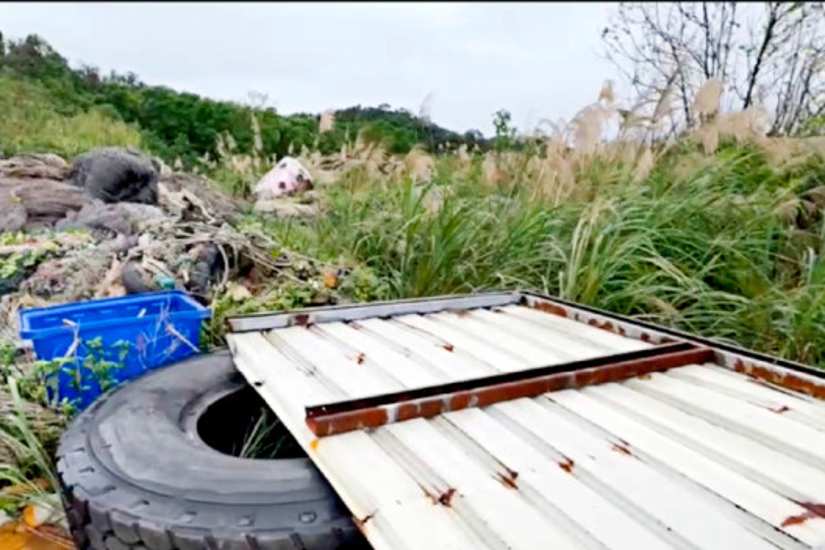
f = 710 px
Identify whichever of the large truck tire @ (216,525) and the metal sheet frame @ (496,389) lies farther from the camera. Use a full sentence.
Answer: Out of the large truck tire @ (216,525) and the metal sheet frame @ (496,389), the one further from the camera is the metal sheet frame.
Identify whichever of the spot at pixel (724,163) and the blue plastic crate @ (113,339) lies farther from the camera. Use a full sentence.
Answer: Out of the spot at pixel (724,163) and the blue plastic crate @ (113,339), the one further from the camera is the spot at pixel (724,163).
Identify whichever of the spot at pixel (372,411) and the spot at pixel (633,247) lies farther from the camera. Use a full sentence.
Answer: Out of the spot at pixel (372,411) and the spot at pixel (633,247), the one further from the camera is the spot at pixel (633,247).
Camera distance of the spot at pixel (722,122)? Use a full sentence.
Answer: The image puts the spot at pixel (722,122) at a depth of 3.2 m.
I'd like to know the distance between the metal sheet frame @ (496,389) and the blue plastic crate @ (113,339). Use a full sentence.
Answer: The actual distance between the metal sheet frame @ (496,389) and the blue plastic crate @ (113,339) is close to 1.3 m.
